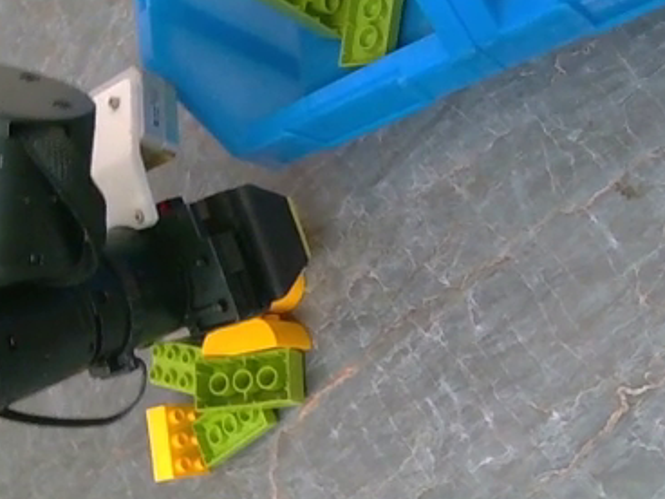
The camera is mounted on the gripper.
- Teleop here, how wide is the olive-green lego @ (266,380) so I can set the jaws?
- Probably around 3.2 centimetres.
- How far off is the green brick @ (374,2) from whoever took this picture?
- The depth is 38.7 centimetres.
